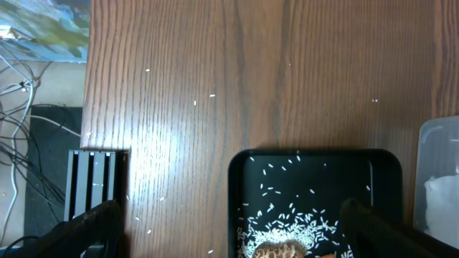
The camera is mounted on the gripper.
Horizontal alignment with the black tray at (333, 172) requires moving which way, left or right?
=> right
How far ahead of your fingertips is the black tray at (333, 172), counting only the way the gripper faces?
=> around 6.4 in
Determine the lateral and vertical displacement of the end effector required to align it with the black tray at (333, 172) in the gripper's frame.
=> right by 5.0 in / down by 4.0 in
